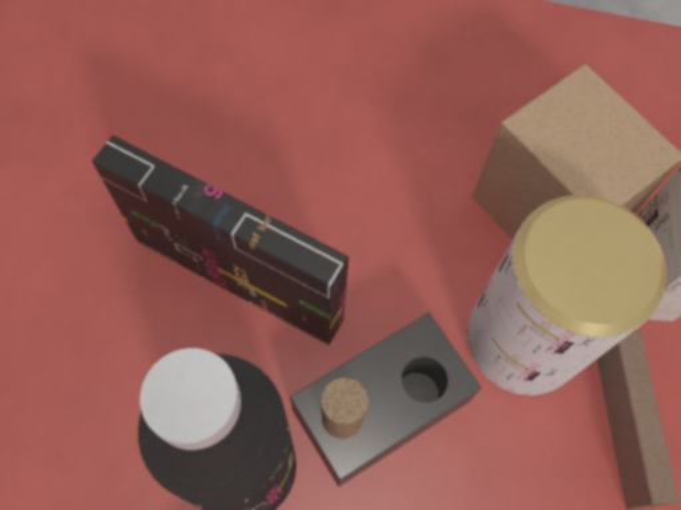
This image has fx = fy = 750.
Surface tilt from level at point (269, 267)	90°
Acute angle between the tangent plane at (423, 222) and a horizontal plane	0°
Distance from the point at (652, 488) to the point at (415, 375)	132 millimetres
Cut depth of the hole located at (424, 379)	35 millimetres
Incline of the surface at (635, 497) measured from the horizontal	90°
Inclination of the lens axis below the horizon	67°
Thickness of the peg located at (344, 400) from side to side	21 millimetres
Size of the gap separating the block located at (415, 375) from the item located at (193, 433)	9 millimetres
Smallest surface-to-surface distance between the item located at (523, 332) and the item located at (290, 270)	71 millimetres
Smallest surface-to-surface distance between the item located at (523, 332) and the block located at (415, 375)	14 millimetres
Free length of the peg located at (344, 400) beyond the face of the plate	42 millimetres
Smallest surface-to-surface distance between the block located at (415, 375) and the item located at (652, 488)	76 millimetres
